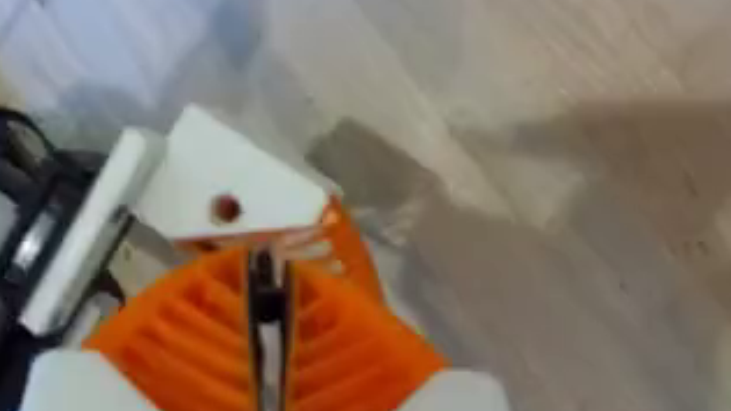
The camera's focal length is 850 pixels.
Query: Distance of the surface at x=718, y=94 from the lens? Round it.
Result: The surface at x=718, y=94 sits about 0.39 m away.
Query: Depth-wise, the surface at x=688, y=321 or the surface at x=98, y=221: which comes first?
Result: Looks like the surface at x=98, y=221.
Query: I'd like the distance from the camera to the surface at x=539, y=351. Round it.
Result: Somewhere near 0.41 m.
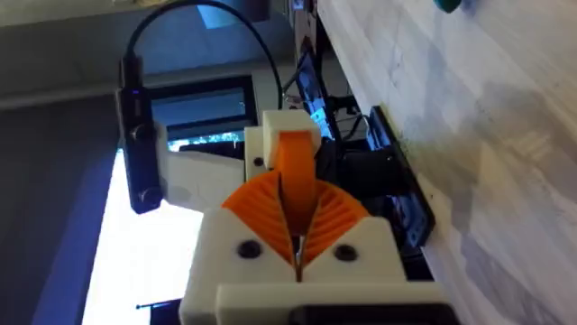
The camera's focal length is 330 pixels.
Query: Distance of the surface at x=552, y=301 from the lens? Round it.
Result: The surface at x=552, y=301 sits about 0.22 m away.
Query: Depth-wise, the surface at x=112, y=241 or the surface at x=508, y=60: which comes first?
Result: Looks like the surface at x=508, y=60.
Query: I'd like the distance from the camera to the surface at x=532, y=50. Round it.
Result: Somewhere near 0.21 m.
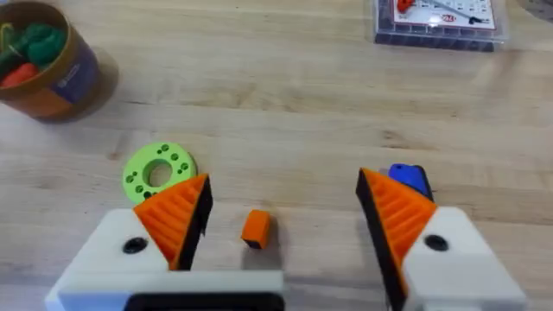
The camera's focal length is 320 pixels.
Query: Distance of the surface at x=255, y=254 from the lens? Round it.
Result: The surface at x=255, y=254 sits about 0.38 m away.
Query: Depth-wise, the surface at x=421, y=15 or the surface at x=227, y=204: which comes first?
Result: Looks like the surface at x=227, y=204.
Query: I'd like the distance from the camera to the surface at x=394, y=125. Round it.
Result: Somewhere near 0.44 m.
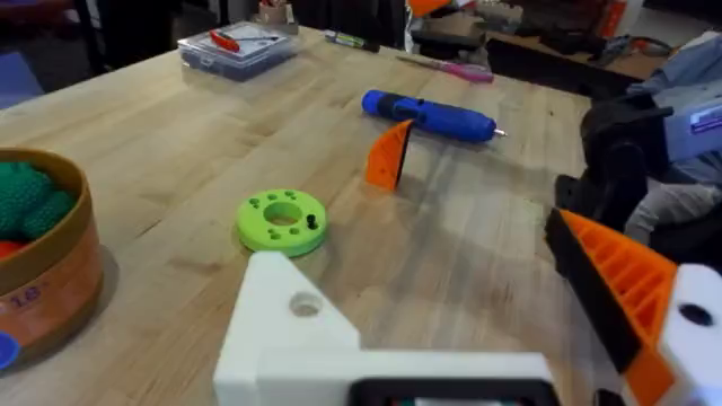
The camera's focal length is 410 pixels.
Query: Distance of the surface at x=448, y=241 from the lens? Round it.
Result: The surface at x=448, y=241 sits about 0.44 m away.
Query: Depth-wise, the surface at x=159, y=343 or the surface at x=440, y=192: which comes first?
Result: Looks like the surface at x=159, y=343.
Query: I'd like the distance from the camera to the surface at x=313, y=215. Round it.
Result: Somewhere near 0.40 m.
